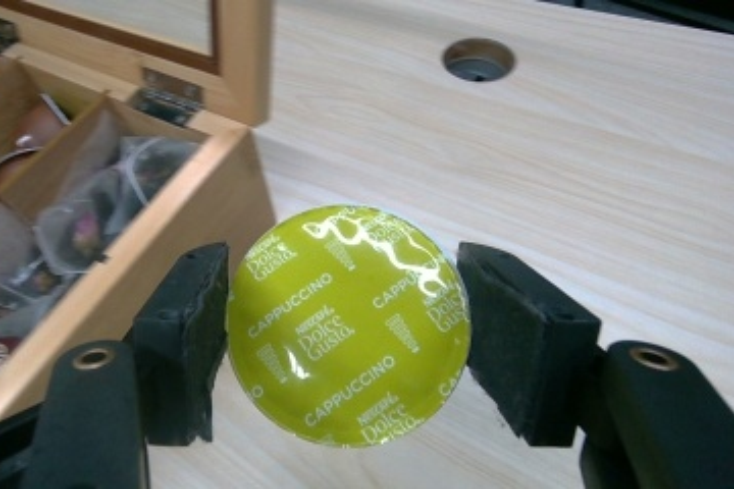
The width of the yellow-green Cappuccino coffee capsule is 4.6 centimetres.
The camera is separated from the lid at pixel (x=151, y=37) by 20.6 centimetres.
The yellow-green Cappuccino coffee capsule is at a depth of 8.1 centimetres.
